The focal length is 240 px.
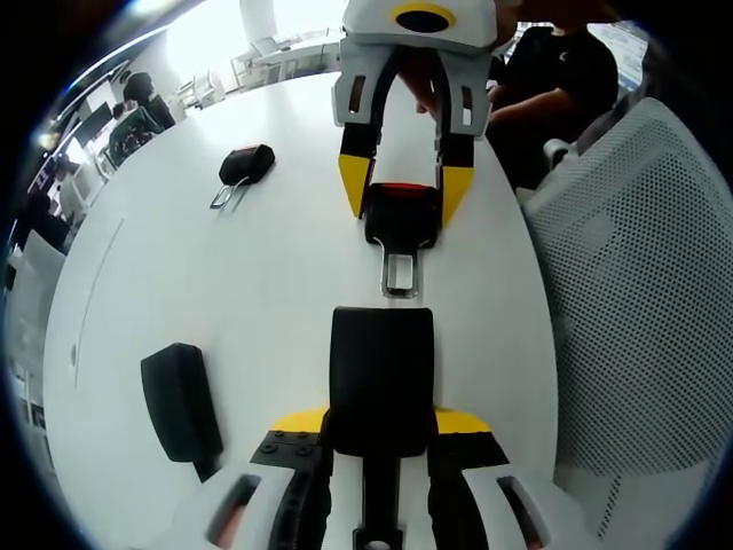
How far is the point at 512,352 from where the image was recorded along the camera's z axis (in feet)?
0.430

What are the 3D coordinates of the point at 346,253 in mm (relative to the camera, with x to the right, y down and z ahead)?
(-21, -25, 159)

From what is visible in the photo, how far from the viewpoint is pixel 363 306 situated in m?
0.144

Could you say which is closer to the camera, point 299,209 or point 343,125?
point 343,125

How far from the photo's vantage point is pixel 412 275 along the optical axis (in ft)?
0.491

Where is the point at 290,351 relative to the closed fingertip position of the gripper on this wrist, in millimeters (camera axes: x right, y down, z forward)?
(-55, -23, 18)

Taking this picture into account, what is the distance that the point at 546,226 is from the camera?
0.542 ft

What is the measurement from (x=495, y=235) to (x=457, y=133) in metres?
0.081

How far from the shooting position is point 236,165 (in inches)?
7.29

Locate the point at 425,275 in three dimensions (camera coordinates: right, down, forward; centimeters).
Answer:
(3.1, -1.0, 15.2)

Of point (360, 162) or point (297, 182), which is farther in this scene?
point (297, 182)

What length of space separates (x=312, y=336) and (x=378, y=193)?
10.4cm

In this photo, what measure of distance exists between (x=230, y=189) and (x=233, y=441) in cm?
21.8

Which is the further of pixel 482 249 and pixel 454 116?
pixel 482 249

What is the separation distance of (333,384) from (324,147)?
22.3 cm

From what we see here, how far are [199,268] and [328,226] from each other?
0.113 metres

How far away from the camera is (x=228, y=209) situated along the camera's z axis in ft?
0.596

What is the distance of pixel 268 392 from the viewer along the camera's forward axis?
12.3 cm

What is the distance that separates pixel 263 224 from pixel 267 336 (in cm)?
9.1

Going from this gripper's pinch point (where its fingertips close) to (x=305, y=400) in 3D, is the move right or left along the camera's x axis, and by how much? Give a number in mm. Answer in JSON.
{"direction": "left", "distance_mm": 44}

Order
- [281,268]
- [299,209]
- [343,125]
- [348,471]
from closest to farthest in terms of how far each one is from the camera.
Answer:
1. [348,471]
2. [343,125]
3. [281,268]
4. [299,209]

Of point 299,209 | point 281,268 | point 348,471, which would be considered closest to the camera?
point 348,471

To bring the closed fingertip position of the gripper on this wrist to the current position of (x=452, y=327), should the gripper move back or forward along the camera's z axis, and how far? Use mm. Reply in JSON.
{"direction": "forward", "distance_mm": 23}

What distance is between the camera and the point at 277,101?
0.287 metres

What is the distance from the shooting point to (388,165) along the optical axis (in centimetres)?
19.7

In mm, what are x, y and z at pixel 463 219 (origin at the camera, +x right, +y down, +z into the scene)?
(66, -55, 171)

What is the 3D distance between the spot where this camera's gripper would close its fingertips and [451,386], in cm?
4.0
